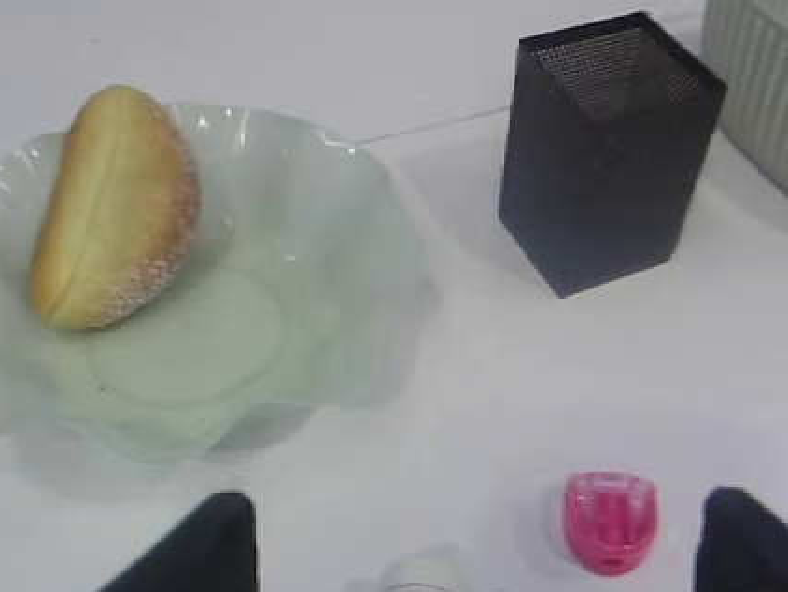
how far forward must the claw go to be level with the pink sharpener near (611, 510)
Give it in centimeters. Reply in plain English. The approach-axis offset between the TCP and the pink sharpener near (611, 510) is 21.4 centimeters.
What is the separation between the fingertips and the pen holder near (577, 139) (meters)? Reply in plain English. Measured from the fingertips, the pen holder near (577, 139) is 0.307 meters away.
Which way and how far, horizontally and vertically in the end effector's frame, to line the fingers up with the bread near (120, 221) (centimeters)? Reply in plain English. Aligning the claw with the bread near (120, 221) in gripper coordinates takes 15.3 centimeters to the left and 3.4 centimeters down.
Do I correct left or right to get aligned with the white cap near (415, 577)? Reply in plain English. To line up with the white cap near (415, 577), the gripper must shift left.
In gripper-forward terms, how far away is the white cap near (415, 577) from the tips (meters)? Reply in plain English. Measured along the approach axis, the fingertips are short of the white cap near (415, 577) by 0.164 meters.
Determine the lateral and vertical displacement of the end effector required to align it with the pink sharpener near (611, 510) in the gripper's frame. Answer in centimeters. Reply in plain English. The sideways and vertical offset from the gripper's axis to the pink sharpener near (611, 510) is 5.7 centimeters to the right and 13.3 centimeters down.
